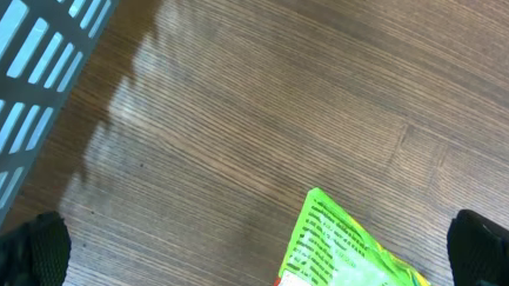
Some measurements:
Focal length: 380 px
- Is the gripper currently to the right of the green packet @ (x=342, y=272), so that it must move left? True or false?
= false
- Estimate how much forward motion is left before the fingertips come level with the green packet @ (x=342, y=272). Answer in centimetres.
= 10.4
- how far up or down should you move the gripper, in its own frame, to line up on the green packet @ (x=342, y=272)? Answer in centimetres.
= down: 14.1
